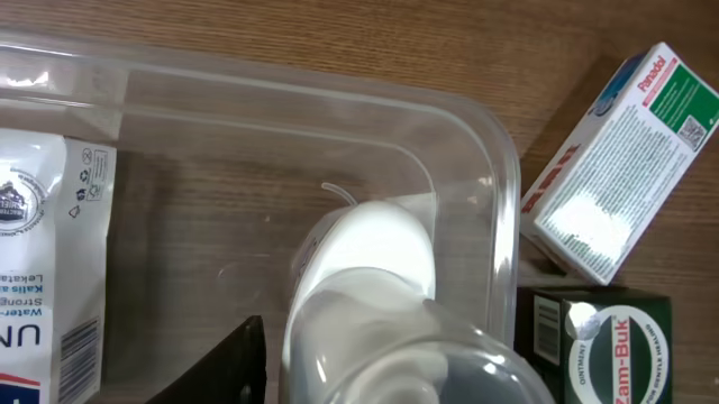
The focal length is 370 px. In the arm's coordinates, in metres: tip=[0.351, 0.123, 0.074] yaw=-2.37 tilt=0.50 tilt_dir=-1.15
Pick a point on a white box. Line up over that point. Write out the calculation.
White box: at (56, 168)
Spot straight below the gripper: (323, 277)
Error right in the picture ≈ -0.094 m
Error up in the picture ≈ 0.045 m
Picture right, in the arm's axes = (cos(yaw), sin(yaw)) = (cos(-2.37), sin(-2.37)) = (-0.717, -0.697)
Picture up, in the arm's axes = (-sin(yaw), cos(yaw)) = (0.697, -0.717)
Move = error right × picture right + error up × picture up = -0.094 × (-0.717, -0.697) + 0.045 × (0.697, -0.717) = (0.099, 0.033) m
New position = tip + move = (0.351, 0.123) + (0.099, 0.033) = (0.450, 0.156) m
Distance to move = √(0.099² + 0.033²) = 0.104 m
Lined up already (within 0.02 m)? 0.104 ≥ 0.02, so no
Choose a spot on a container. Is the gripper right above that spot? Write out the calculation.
Container: at (236, 132)
Spot straight below the gripper: (323, 277)
Error right in the picture ≈ -0.043 m
Error up in the picture ≈ 0.070 m
Picture right, in the arm's axes = (cos(yaw), sin(yaw)) = (cos(-2.37), sin(-2.37)) = (-0.717, -0.697)
Picture up, in the arm's axes = (-sin(yaw), cos(yaw)) = (0.697, -0.717)
Move = error right × picture right + error up × picture up = -0.043 × (-0.717, -0.697) + 0.070 × (0.697, -0.717) = (0.080, -0.020) m
New position = tip + move = (0.351, 0.123) + (0.080, -0.020) = (0.431, 0.103) m
Distance to move = √(0.080² + (-0.020)²) = 0.082 m
Lined up (within 0.02 m)? 0.082 ≥ 0.02, so no
